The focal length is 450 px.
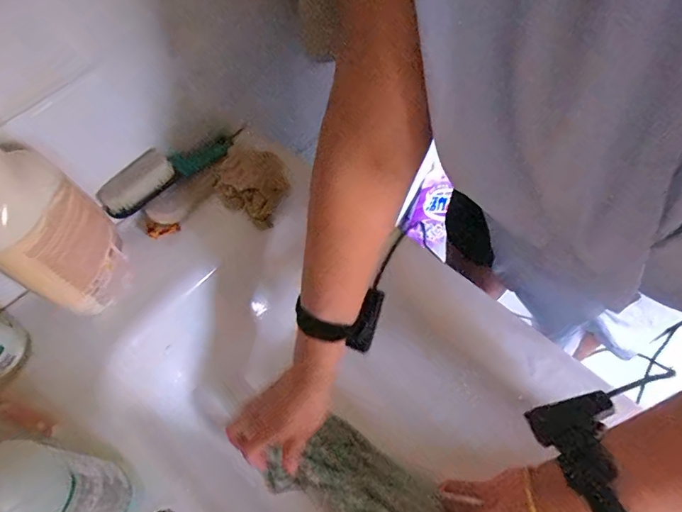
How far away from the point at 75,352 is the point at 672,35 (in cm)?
55.6

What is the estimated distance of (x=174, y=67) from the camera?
19.42 inches

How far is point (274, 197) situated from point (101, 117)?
0.199 metres

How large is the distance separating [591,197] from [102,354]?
1.602 feet

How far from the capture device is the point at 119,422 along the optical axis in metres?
0.499

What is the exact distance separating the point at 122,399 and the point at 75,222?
0.677ft

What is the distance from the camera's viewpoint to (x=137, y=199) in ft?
1.711

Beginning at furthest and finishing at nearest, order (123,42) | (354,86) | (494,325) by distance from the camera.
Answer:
1. (494,325)
2. (123,42)
3. (354,86)

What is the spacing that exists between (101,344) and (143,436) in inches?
4.61

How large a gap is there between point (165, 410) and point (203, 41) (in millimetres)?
424

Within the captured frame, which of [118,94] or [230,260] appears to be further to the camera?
[230,260]

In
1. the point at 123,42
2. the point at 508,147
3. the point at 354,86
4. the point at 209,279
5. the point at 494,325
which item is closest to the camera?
the point at 508,147

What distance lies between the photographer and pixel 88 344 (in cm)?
49.1

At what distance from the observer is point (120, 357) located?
1.637 feet

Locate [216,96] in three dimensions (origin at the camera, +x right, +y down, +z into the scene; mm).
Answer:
(-154, -197, 556)

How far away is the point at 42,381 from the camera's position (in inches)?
18.40

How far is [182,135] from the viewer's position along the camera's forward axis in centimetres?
55.4

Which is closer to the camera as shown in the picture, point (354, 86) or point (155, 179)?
point (354, 86)

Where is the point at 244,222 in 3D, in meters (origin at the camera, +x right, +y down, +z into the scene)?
(-0.118, -0.041, 0.548)

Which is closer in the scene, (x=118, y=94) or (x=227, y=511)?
(x=118, y=94)

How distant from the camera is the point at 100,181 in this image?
0.515 meters

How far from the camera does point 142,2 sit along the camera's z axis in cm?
41.0

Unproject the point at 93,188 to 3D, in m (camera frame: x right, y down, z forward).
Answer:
(-0.284, -0.078, 0.514)
